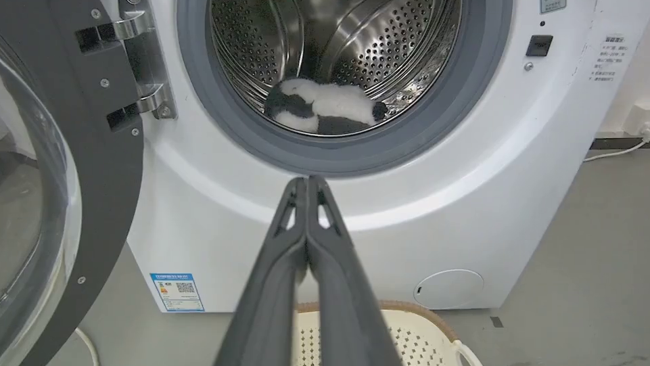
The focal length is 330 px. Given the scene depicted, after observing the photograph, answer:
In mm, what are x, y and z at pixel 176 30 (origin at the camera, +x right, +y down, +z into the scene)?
(-152, -157, 320)

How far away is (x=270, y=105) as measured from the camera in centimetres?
51.0

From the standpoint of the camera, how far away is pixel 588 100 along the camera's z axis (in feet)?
1.198

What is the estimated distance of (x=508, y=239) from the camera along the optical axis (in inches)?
19.68

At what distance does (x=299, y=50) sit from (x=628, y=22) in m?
0.521

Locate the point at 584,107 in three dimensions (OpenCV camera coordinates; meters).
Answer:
(0.286, -0.083, 0.371)

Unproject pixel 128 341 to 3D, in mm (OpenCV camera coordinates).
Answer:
(-348, 282, 575)

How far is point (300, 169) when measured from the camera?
42.7cm

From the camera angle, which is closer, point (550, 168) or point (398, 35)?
point (550, 168)

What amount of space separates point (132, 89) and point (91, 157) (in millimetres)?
74

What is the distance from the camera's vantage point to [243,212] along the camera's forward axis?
1.472ft

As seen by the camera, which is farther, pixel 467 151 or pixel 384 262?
pixel 384 262

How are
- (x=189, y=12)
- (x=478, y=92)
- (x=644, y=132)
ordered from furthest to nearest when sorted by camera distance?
(x=644, y=132) > (x=478, y=92) > (x=189, y=12)

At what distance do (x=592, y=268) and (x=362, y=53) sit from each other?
665 mm

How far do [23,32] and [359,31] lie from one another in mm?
599

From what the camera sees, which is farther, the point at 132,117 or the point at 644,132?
the point at 644,132

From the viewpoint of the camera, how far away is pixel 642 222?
0.822 metres

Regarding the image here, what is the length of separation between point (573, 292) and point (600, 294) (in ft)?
0.168

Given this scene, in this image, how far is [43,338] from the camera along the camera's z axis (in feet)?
0.941

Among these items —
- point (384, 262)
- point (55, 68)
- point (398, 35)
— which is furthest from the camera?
point (398, 35)

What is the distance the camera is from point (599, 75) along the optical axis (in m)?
0.349

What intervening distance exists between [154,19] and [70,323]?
312 mm

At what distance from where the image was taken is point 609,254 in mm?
748
